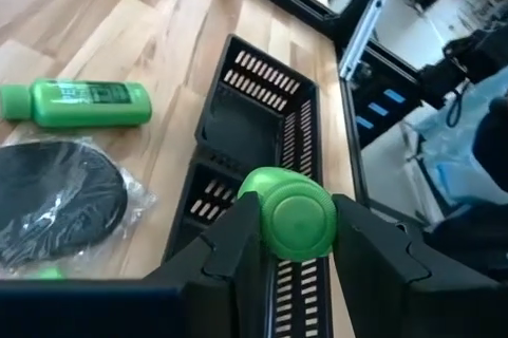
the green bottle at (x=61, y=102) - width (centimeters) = 3.3
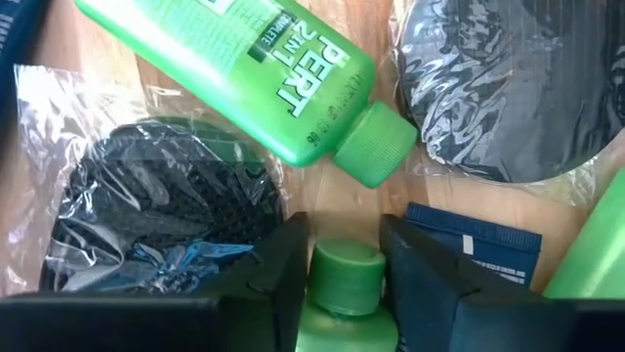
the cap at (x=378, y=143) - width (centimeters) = 1.6
